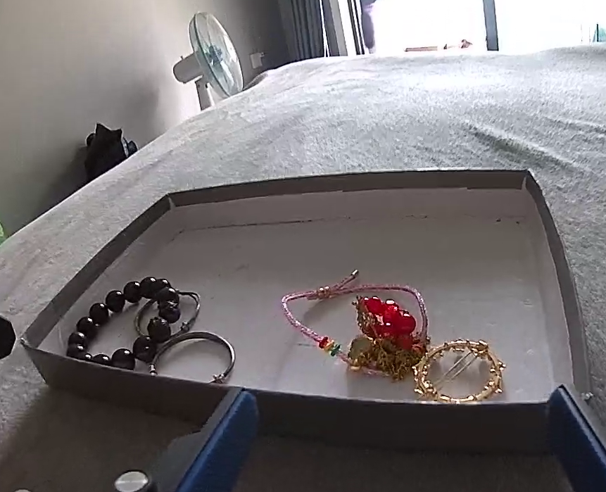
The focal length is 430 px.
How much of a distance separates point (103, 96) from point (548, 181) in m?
1.723

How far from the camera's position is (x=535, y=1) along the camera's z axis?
6.484ft

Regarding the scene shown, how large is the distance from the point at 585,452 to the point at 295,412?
10.4cm

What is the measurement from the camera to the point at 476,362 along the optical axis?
177 mm

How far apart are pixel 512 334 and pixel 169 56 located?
2026 millimetres

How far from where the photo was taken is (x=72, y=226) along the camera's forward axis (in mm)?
473

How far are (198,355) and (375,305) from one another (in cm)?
10.2

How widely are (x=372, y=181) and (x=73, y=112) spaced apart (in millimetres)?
1581

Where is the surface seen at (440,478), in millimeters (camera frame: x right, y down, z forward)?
(47, 85, 136)

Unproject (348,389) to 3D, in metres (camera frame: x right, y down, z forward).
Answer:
(0.019, 0.064, 0.187)

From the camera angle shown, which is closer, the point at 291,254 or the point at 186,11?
the point at 291,254

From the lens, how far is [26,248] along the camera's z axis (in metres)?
0.457

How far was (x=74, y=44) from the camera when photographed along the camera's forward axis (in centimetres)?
140.2

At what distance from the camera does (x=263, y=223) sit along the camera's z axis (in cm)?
34.6

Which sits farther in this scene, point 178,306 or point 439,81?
point 439,81

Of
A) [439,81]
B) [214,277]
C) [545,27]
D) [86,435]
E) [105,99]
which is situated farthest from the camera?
[545,27]

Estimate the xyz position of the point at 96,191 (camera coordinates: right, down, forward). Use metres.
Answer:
(-0.291, -0.078, 0.552)

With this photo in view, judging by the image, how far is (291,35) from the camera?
2400 mm

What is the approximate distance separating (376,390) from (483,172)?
0.559 ft

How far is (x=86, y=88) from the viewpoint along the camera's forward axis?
4.896 feet

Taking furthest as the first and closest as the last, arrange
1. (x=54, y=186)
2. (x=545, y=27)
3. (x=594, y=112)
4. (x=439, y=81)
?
(x=545, y=27) > (x=54, y=186) > (x=439, y=81) > (x=594, y=112)

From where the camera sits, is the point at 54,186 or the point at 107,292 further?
the point at 54,186

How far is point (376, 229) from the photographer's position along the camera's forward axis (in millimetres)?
298
